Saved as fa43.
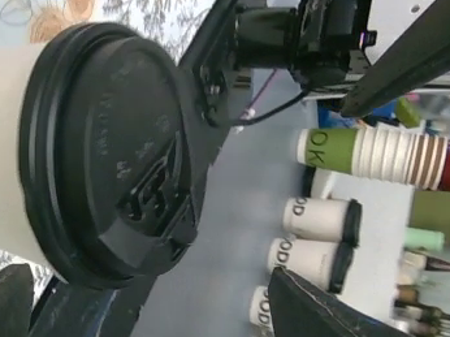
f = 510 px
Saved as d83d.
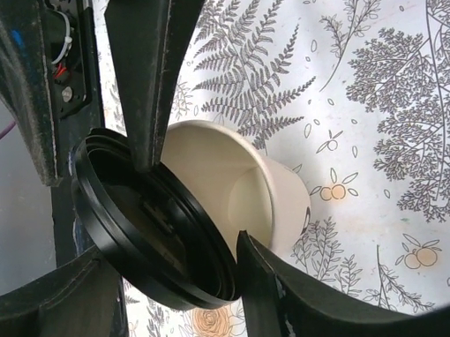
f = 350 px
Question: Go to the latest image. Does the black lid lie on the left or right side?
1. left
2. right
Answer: 1

